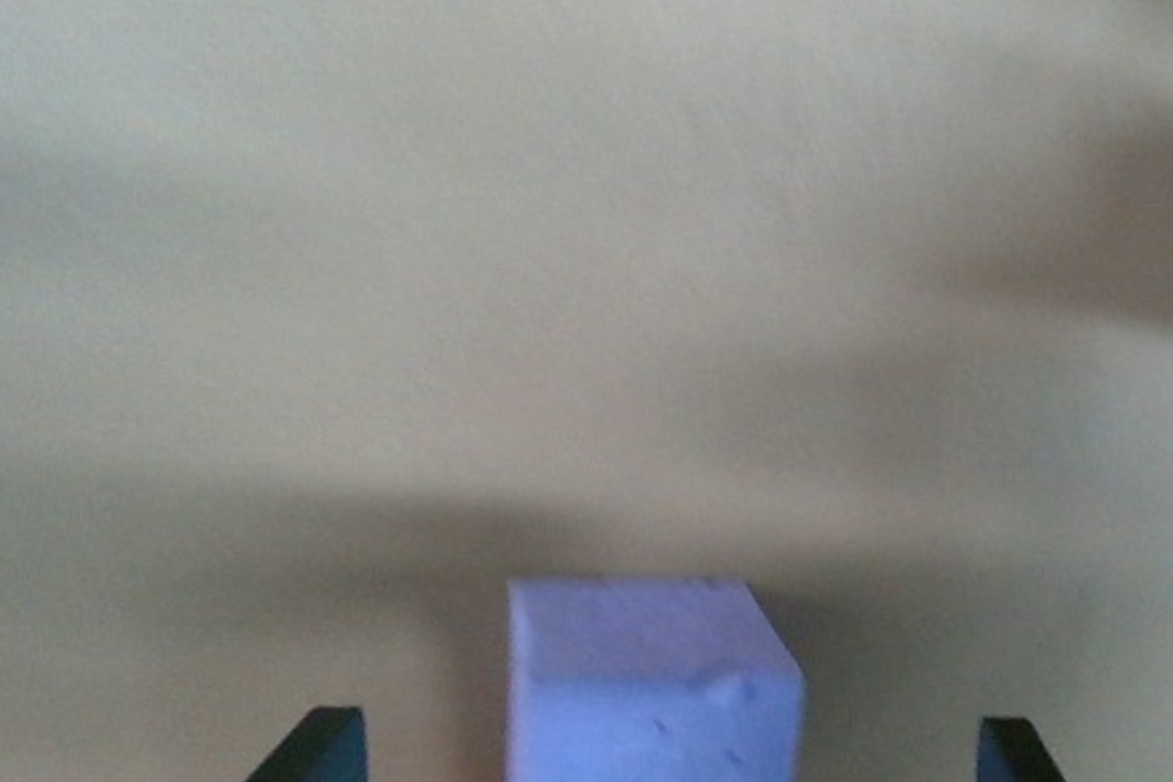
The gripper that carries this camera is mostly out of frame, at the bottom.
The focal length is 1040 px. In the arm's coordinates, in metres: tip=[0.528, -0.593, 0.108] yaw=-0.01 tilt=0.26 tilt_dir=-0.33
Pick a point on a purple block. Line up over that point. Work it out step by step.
Purple block: pixel (654, 743)
Spot straight below the gripper: (596, 547)
Gap right in the picture ≈ 0.003 m
Gap up in the picture ≈ -0.019 m
Picture right, in the arm's axes = (cos(yaw), sin(yaw)) = (cos(-0.01), sin(-0.01)) = (1.000, -0.010)
Picture up, in the arm's axes = (-sin(yaw), cos(yaw)) = (0.010, 1.000)
Move = gap right × picture right + gap up × picture up = 0.003 × (1.000, -0.010) + (-0.019) × (0.010, 1.000) = (0.003, -0.019) m
New position = tip + move = (0.528, -0.593) + (0.003, -0.019) = (0.531, -0.612) m
Length of the move = √(0.003² + (-0.019)²) = 0.019 m
Already lined up (within 0.02 m)? 0.019 < 0.02, so yes
